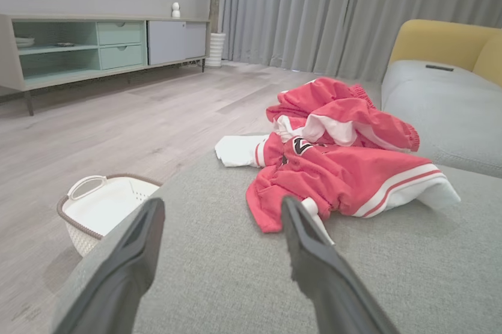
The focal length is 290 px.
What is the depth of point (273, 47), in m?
3.873
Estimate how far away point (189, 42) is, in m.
2.789
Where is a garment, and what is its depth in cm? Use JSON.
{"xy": [341, 168], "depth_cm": 31.5}
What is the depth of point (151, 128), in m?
1.619
